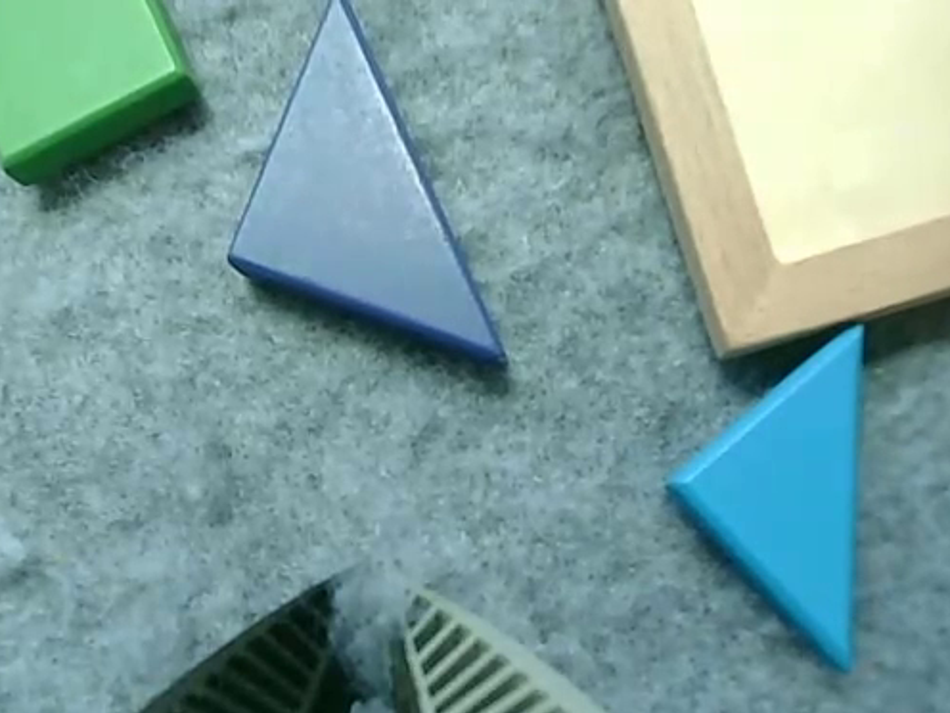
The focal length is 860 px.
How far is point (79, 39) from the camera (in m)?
0.142
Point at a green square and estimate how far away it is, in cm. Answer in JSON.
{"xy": [69, 75], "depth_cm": 14.2}
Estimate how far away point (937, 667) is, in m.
0.120
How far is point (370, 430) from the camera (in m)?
0.137
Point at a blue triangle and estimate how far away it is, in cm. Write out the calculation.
Pixel: (341, 229)
Edges: (233, 263), (423, 178)
Size in pixels = √((423 − 233)² + (263 − 178)²) = 208 px
Real size ≈ 3.2 cm
Depth = focal length × real size / size in pixels = 860 × 3.2 / 208 = 13.2 cm
